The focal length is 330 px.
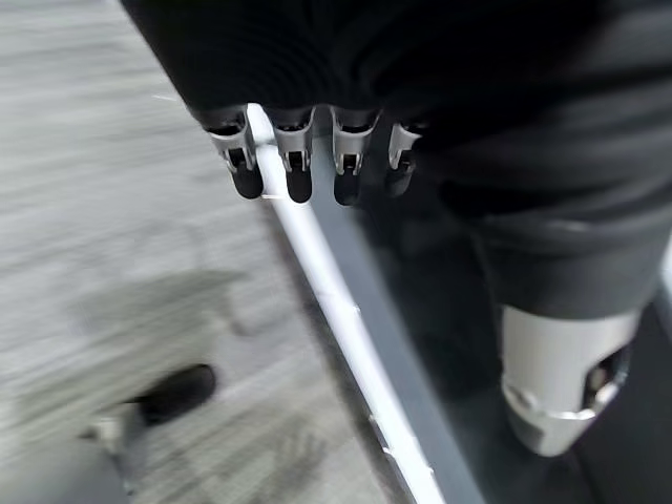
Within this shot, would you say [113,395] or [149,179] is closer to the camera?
[113,395]

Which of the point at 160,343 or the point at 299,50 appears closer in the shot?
the point at 299,50

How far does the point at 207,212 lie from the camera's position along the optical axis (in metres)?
0.573

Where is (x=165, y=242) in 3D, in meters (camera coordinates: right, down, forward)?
(-0.293, -0.047, 0.545)

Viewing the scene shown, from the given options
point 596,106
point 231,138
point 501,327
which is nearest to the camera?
point 596,106

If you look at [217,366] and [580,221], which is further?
[217,366]

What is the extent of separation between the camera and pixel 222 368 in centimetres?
55.1

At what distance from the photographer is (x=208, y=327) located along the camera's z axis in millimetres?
551

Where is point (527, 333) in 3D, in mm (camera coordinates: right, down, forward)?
(37, 12, 66)

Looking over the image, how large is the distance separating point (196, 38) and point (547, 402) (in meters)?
0.104

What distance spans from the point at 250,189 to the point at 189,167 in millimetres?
469

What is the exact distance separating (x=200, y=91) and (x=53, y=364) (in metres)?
0.576

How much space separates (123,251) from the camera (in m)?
0.523

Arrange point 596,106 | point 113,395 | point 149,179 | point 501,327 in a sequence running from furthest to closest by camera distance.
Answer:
point 149,179
point 113,395
point 501,327
point 596,106

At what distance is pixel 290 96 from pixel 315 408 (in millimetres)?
593

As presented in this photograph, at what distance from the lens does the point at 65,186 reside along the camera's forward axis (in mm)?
508

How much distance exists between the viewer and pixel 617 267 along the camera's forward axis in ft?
0.182

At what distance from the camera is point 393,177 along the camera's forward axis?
0.160 meters

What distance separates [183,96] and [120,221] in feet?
1.793

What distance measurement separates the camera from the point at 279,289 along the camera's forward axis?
600mm

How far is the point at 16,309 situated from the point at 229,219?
0.323 m

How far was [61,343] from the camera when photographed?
18.88 inches

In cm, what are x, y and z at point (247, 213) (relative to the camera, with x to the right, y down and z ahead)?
(-17.3, -10.4, 59.7)
